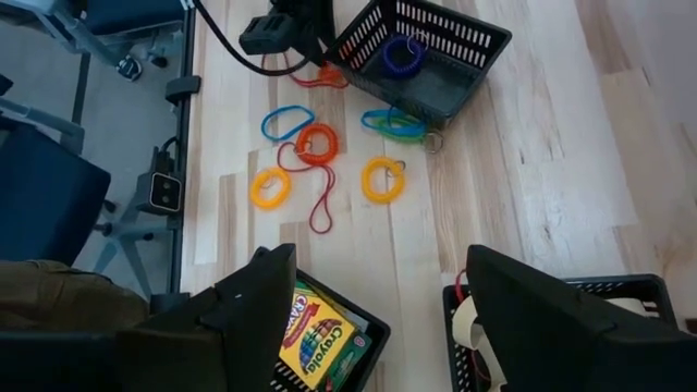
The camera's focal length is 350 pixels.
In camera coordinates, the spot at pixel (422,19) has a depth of 38.0 centimeters.
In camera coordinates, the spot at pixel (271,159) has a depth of 44.1 centimeters.
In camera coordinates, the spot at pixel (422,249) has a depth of 36.1 centimeters.
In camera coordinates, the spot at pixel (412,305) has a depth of 35.1 centimeters.
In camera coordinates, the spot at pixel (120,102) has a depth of 175.2 centimeters.
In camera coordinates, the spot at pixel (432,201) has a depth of 36.8 centimeters.
